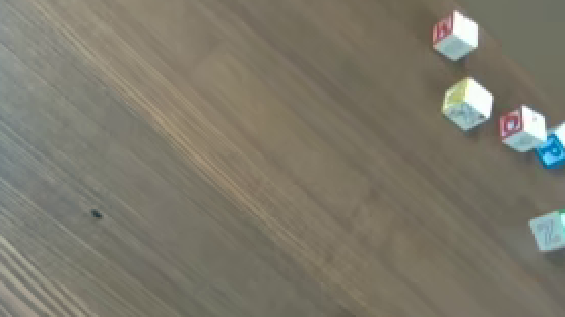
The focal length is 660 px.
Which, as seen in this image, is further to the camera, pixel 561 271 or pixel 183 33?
pixel 561 271

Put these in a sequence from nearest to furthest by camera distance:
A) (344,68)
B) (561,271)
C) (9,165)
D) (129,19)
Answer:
1. (9,165)
2. (129,19)
3. (344,68)
4. (561,271)

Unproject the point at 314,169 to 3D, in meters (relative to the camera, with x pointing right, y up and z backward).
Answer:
(0.023, -0.008, -0.496)

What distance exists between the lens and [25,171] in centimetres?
37.4

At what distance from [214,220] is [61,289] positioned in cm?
10.9

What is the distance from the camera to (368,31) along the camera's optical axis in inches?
23.38

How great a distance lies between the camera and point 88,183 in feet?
1.289

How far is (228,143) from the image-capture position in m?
0.462

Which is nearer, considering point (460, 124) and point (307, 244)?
point (307, 244)

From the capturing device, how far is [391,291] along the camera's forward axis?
0.491 m

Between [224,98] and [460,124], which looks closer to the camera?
[224,98]

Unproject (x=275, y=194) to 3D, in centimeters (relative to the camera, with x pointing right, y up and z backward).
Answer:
(-0.6, -2.4, -46.6)

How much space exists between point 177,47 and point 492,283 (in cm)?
31.7

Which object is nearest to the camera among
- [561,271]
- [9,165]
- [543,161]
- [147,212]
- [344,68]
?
[9,165]

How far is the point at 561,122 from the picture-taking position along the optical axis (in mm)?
716

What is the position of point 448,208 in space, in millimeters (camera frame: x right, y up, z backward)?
(136, -41, -559)

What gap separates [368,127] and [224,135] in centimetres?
13.9

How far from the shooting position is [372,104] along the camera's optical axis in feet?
1.833

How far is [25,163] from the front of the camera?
1.233 ft

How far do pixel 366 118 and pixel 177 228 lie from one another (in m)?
0.204

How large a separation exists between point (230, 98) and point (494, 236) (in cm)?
26.4

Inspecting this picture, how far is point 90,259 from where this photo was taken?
377 millimetres

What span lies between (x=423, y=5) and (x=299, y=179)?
27.5 cm
